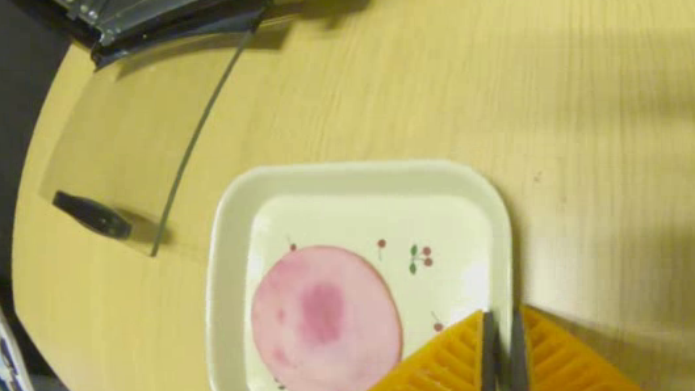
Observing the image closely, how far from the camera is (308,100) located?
221 millimetres

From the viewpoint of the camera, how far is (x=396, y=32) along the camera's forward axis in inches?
7.92

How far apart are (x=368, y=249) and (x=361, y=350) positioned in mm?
48

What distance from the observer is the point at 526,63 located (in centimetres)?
15.7

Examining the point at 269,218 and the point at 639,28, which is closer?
the point at 639,28

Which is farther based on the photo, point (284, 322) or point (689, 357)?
point (284, 322)

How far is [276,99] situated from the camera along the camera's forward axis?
23.6 centimetres

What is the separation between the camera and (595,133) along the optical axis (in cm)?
13.5

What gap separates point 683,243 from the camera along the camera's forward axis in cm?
10.8

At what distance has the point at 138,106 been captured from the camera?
0.35 m

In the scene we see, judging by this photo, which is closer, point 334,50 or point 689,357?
point 689,357

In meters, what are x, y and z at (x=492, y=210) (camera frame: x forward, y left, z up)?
(0.141, -0.051, -0.007)

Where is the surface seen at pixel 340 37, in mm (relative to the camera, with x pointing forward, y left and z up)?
(222, 8, 99)

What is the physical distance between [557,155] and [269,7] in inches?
7.82

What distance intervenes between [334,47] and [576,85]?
5.33 inches

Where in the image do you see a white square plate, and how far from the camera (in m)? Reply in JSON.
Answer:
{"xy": [361, 180], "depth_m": 0.175}

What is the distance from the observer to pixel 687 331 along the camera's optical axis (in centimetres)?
10.0

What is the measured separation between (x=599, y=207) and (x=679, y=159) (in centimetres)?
3.8
